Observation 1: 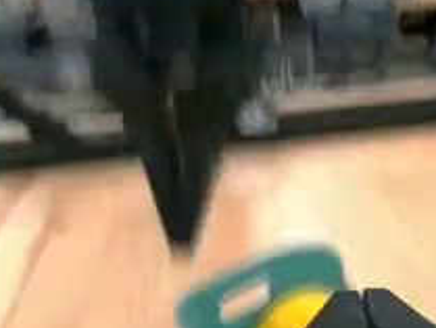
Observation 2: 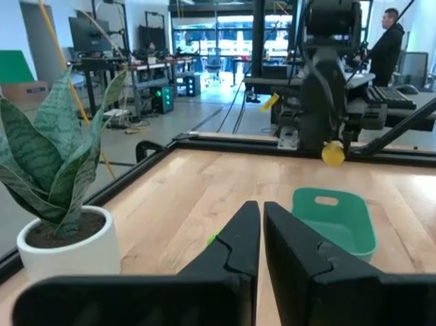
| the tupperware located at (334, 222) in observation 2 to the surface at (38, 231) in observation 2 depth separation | 9.9 centimeters. |
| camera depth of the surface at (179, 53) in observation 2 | 479.5 centimeters. |
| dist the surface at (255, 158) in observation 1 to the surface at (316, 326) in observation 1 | 59.2 centimeters. |
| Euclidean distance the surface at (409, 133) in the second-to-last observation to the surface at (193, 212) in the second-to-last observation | 46.7 centimeters. |
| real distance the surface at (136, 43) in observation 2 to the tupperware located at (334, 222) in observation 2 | 481.3 centimeters. |
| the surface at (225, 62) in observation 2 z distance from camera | 474.6 centimeters. |
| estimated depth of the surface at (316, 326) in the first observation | 8.7 centimeters. |
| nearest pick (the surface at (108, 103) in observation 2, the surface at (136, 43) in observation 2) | The surface at (108, 103) in observation 2. |
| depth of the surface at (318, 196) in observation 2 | 44.5 centimeters. |
